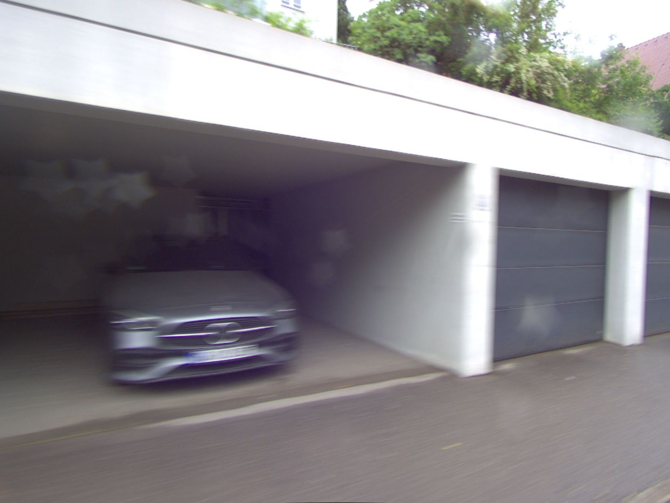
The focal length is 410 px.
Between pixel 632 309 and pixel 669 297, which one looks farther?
pixel 669 297

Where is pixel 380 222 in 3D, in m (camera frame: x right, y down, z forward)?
(0.62, -0.38, 5.66)

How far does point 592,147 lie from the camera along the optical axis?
5492mm

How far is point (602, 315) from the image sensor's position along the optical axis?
6.32 meters

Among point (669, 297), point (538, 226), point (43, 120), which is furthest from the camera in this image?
point (669, 297)

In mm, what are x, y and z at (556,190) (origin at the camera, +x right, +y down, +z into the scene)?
(3026, -805, 5616)

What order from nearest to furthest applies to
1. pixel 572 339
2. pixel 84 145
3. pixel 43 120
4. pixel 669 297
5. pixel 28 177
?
pixel 43 120 < pixel 84 145 < pixel 572 339 < pixel 28 177 < pixel 669 297

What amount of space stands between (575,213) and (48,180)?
850 centimetres

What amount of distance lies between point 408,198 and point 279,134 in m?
2.23

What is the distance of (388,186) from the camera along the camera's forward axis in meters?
5.56

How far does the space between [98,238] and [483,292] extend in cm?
670

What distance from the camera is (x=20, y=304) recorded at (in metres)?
6.95

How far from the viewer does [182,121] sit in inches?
123

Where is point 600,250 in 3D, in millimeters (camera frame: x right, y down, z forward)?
(4091, -19, 6323)

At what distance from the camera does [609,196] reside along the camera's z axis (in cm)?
625

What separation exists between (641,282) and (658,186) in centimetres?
162

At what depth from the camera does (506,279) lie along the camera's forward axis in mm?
5162

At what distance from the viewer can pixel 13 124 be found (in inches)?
160

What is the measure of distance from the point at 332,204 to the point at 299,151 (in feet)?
5.91

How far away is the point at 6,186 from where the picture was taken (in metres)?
6.88

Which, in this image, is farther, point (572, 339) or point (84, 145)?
point (572, 339)

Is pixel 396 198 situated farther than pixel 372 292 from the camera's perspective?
No

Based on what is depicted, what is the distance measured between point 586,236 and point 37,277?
895 cm
